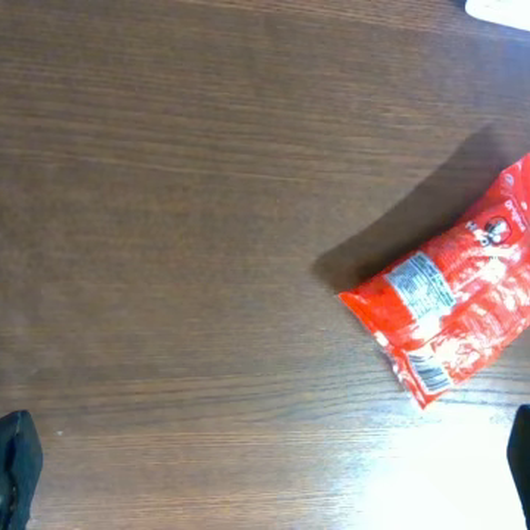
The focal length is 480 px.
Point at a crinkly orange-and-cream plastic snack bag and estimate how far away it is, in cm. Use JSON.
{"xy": [451, 302], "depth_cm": 31.2}
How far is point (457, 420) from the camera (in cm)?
36.8
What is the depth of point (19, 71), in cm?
28.5
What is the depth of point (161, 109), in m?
0.302
